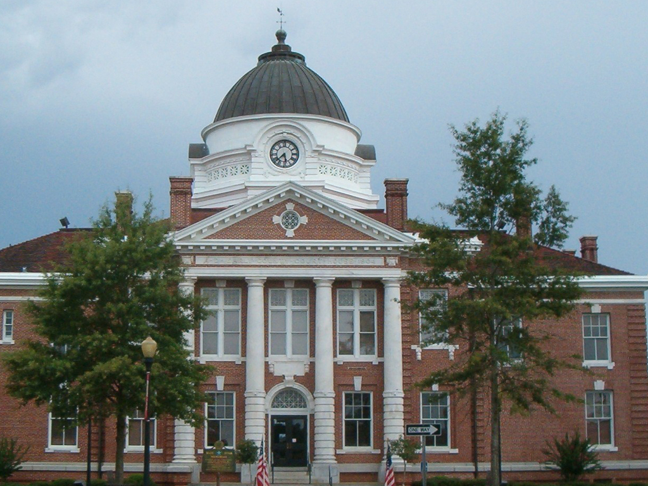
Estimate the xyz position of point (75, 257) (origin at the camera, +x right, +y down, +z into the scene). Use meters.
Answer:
(-8.17, 0.47, 35.77)

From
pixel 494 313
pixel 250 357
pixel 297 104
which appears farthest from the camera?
pixel 297 104

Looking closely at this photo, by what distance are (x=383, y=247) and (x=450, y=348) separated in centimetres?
513

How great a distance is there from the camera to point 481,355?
33251mm

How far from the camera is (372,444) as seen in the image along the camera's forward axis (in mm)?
44441

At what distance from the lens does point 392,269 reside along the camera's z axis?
44468 millimetres

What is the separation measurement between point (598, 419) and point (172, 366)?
1950 cm

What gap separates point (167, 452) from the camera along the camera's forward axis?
43588 millimetres

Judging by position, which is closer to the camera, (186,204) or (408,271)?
(408,271)

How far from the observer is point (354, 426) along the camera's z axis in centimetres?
4476

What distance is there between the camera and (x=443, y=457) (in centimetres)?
4432

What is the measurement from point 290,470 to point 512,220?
591 inches

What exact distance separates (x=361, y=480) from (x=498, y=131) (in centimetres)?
1617

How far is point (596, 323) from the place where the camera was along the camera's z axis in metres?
46.4

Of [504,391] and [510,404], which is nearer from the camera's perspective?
[504,391]

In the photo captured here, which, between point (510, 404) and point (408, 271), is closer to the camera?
point (408, 271)

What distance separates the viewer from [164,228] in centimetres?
3717

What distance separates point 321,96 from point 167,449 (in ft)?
67.4

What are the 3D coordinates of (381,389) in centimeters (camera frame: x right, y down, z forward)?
(233, 597, 4470)

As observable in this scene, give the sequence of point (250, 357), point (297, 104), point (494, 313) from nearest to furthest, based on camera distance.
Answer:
point (494, 313)
point (250, 357)
point (297, 104)

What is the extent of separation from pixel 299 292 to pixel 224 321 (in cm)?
328

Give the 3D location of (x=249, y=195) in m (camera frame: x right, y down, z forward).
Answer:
(-3.57, -2.27, 52.00)

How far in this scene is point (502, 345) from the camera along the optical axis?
41954mm
